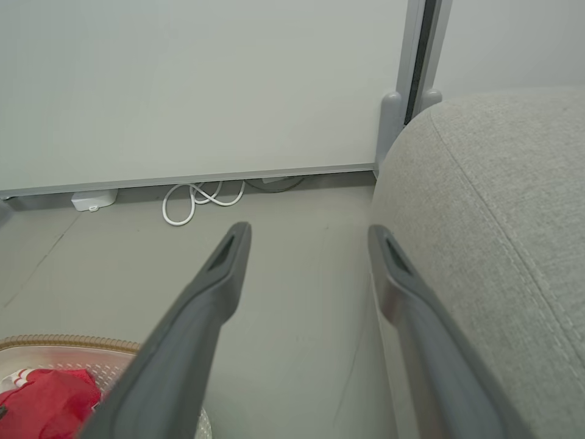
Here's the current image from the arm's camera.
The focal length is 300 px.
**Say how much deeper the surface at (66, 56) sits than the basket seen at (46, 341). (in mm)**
183

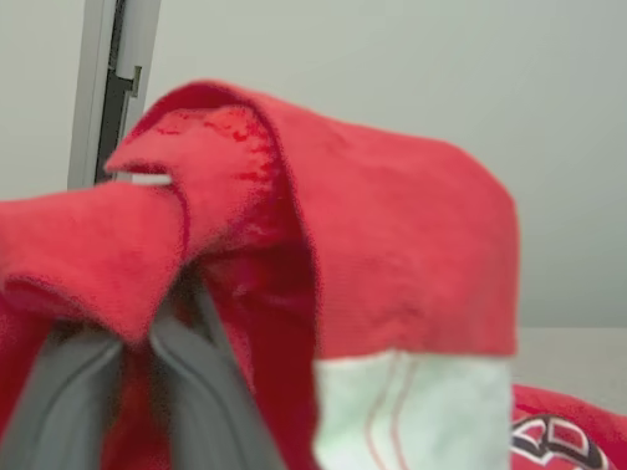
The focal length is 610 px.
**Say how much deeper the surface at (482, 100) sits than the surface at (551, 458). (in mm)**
601

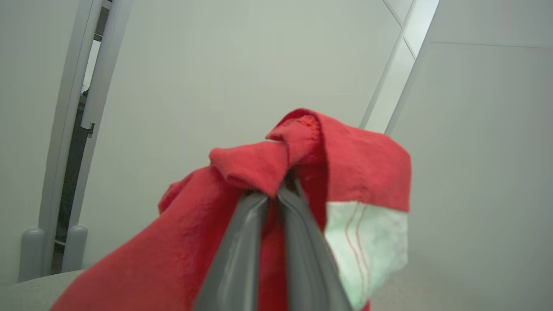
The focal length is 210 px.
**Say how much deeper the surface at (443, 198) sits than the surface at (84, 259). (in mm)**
189

